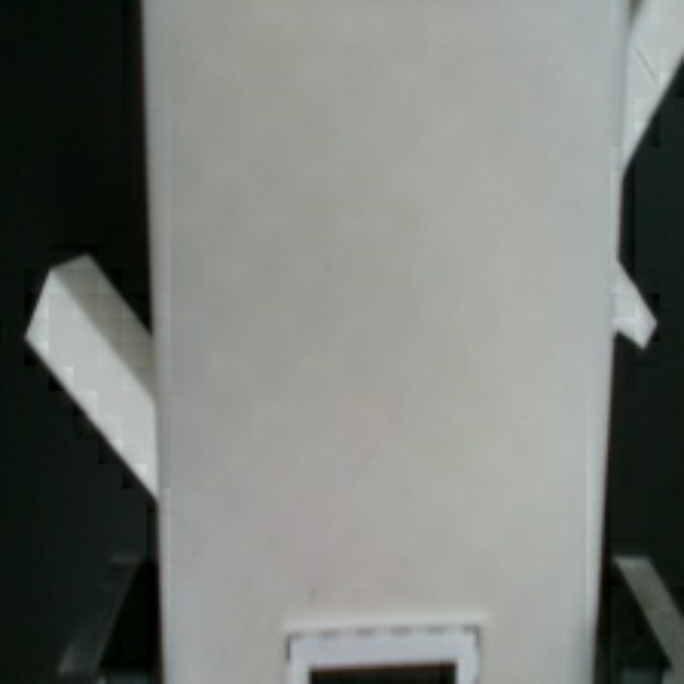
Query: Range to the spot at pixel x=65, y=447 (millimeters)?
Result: That's 240mm.
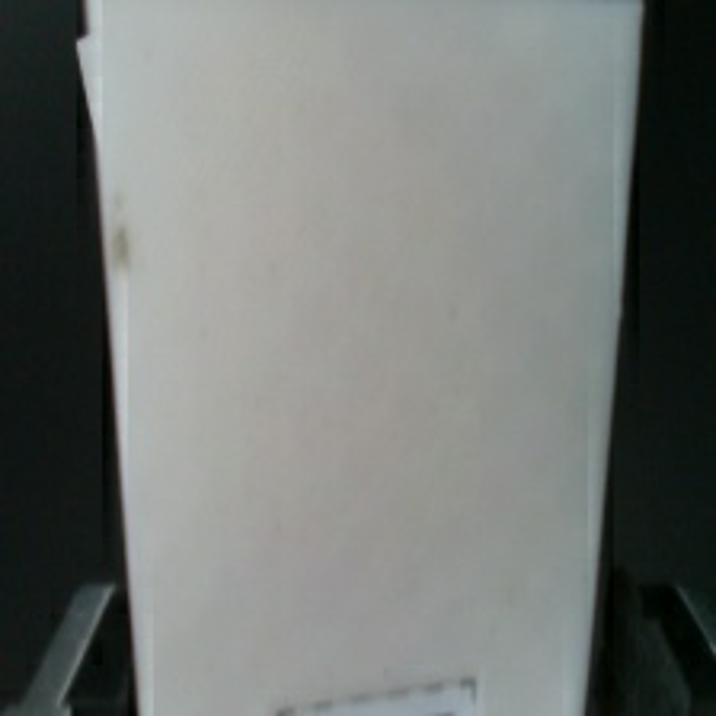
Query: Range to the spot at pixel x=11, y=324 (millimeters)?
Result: That's 214mm.
